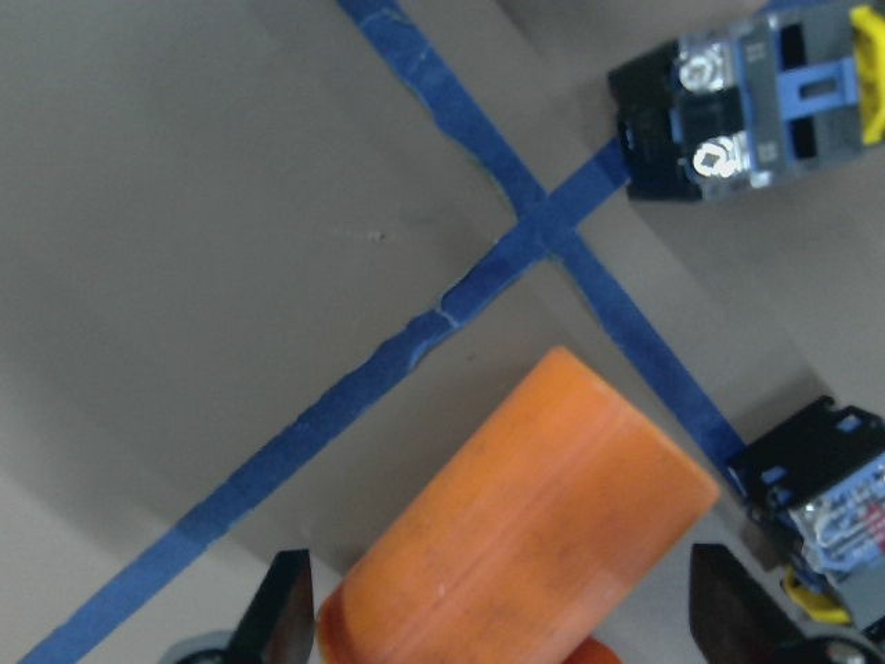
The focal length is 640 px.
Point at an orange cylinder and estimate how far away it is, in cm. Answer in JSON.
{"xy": [567, 497], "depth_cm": 12.5}
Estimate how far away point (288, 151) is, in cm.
14.0
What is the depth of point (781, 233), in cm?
15.8
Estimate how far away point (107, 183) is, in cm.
13.7
